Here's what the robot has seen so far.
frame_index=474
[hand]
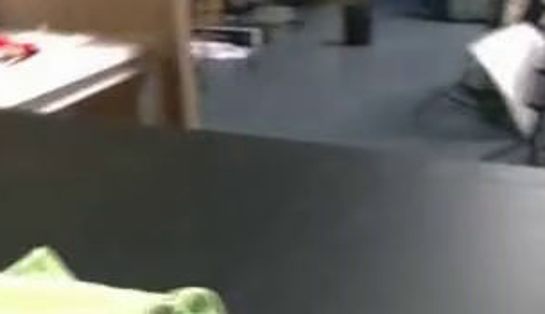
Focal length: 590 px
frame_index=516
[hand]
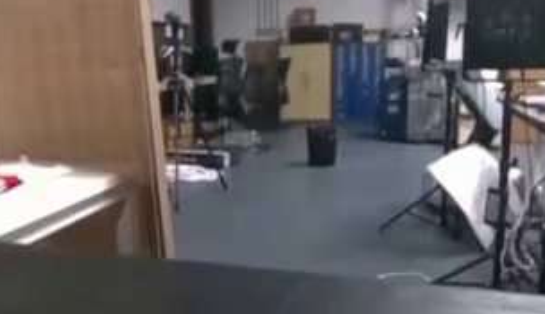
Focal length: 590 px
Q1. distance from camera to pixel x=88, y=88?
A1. around 5.1 ft

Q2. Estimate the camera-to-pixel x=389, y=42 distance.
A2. around 23.9 ft

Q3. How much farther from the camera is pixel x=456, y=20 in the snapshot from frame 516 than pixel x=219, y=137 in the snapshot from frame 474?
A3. 7.3 ft

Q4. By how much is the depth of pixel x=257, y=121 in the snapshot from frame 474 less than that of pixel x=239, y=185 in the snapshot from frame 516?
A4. 4.4 ft

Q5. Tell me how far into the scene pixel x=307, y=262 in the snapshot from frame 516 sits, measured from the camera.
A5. around 9.6 ft

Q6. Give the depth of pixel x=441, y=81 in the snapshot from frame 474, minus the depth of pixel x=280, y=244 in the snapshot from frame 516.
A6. 2.6 ft

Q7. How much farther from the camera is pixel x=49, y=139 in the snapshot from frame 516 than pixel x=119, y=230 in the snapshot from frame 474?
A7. 3.7 ft

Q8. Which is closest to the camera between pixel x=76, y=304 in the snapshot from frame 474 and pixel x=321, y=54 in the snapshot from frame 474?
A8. pixel x=76, y=304 in the snapshot from frame 474

